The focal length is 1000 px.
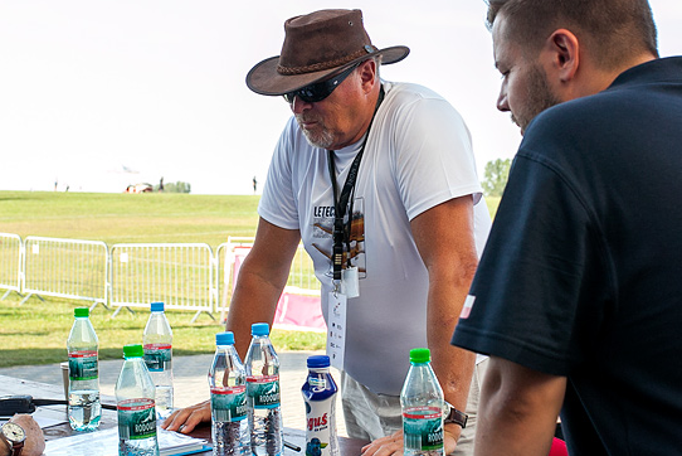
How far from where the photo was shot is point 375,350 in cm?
355

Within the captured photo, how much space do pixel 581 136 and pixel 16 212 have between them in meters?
46.9

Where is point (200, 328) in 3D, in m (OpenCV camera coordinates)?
(-2.18, 1.55, 15.63)

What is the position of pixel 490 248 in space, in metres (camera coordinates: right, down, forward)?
(0.24, 0.03, 1.62)

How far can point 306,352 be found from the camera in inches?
518

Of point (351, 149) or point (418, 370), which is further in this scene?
point (351, 149)

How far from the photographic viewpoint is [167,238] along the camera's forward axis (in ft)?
105

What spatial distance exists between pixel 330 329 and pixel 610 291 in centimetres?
208

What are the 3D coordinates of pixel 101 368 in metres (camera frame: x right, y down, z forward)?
(-2.76, 1.61, 11.63)

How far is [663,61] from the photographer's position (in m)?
1.69

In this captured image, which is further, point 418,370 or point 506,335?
point 418,370

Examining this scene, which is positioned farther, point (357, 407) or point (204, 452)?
point (357, 407)

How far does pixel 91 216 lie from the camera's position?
144 feet

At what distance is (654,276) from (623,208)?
11 centimetres

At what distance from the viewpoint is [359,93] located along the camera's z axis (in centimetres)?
345

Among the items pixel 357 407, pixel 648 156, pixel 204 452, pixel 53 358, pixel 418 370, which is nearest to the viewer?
pixel 648 156

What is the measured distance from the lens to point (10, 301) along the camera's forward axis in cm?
1926

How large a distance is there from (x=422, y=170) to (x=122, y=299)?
16000 millimetres

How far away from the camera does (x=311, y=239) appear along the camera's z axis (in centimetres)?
371

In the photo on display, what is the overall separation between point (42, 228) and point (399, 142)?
34167 millimetres

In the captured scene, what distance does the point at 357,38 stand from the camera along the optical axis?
11.3 ft

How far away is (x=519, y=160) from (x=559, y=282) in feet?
0.69

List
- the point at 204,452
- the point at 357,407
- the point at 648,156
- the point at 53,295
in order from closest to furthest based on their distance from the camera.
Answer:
the point at 648,156
the point at 204,452
the point at 357,407
the point at 53,295
